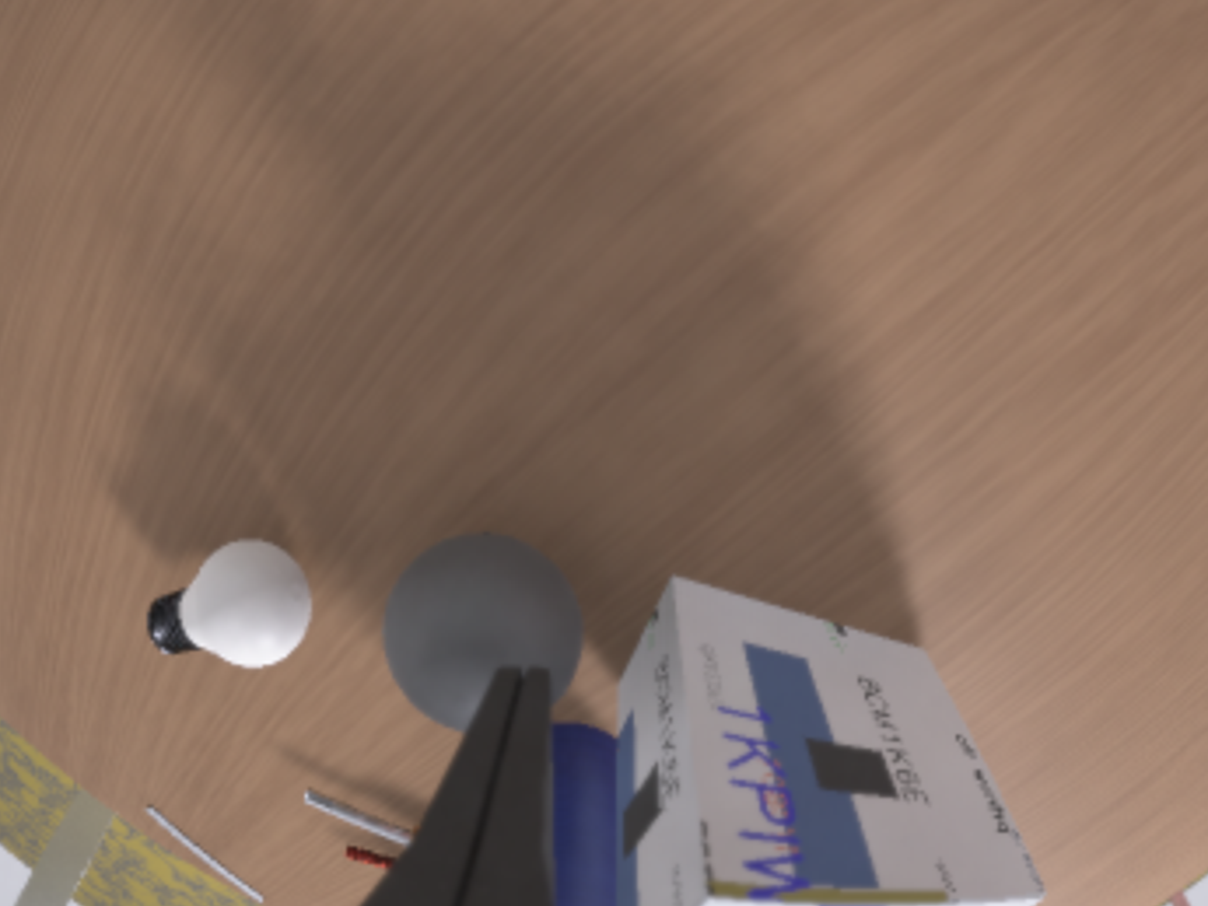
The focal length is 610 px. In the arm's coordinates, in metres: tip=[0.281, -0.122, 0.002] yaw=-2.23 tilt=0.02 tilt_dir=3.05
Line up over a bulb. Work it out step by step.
Bulb: pixel (236, 606)
Spot straight below the gripper: (555, 519)
Error right in the picture ~ -0.071 m
Error up in the picture ~ -0.007 m
Picture right, in the arm's axes = (cos(yaw), sin(yaw)) = (cos(-2.23), sin(-2.23)) = (-0.612, -0.790)
Picture up, in the arm's axes = (-sin(yaw), cos(yaw)) = (0.790, -0.612)
Move = error right * picture right + error up * picture up = -0.071 * (-0.612, -0.790) + (-0.007) * (0.790, -0.612) = (0.038, 0.060) m
New position = tip + move = (0.281, -0.122) + (0.038, 0.060) = (0.319, -0.062) m
Length of the move = sqrt(0.038**2 + 0.060**2) = 0.071 m
Already lined up (within 0.02 m)? 0.071 >= 0.02, so no
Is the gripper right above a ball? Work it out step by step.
Ball: pixel (477, 624)
Spot straight below the gripper: (555, 519)
Error right in the picture ~ -0.010 m
Error up in the picture ~ -0.002 m
Picture right, in the arm's axes = (cos(yaw), sin(yaw)) = (cos(-2.23), sin(-2.23)) = (-0.612, -0.790)
Picture up, in the arm's axes = (-sin(yaw), cos(yaw)) = (0.790, -0.612)
Move = error right * picture right + error up * picture up = -0.010 * (-0.612, -0.790) + (-0.002) * (0.790, -0.612) = (0.005, 0.009) m
New position = tip + move = (0.281, -0.122) + (0.005, 0.009) = (0.286, -0.113) m
Length of the move = sqrt(0.005**2 + 0.009**2) = 0.010 m
Lined up (within 0.02 m)? 0.010 < 0.02, so yes
